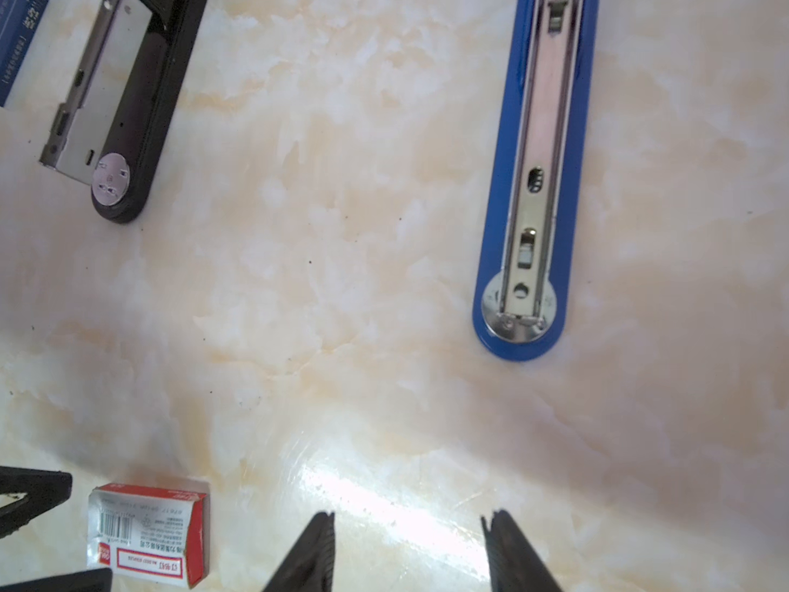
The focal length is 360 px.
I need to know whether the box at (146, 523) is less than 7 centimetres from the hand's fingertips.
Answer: No.
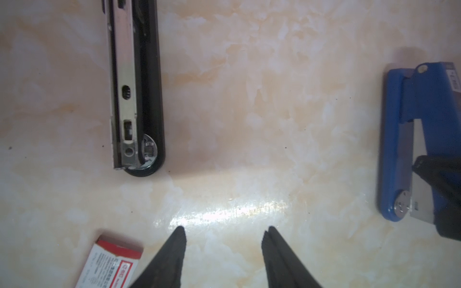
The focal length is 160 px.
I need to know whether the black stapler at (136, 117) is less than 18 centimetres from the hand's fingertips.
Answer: Yes.
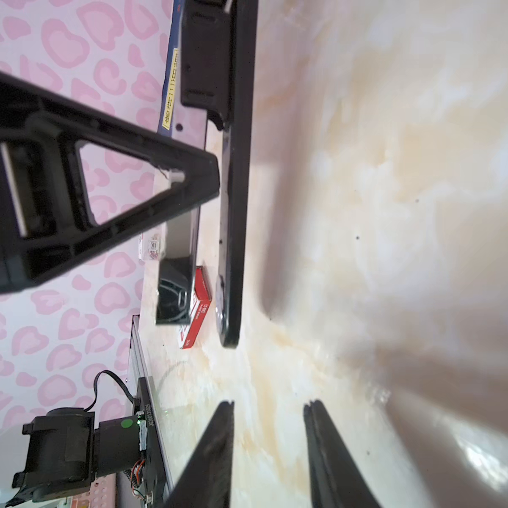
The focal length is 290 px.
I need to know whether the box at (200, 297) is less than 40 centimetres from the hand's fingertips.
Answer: Yes.
